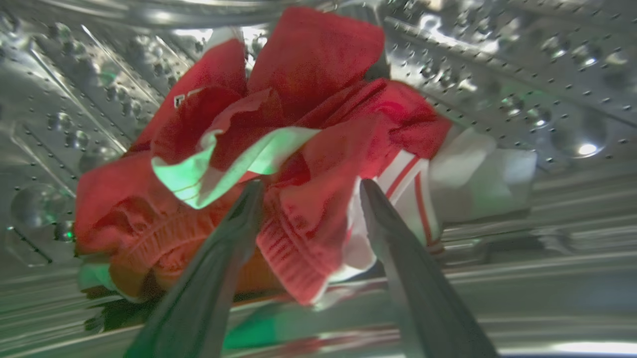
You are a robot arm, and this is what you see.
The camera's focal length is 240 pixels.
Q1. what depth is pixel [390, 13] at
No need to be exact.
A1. 23 cm

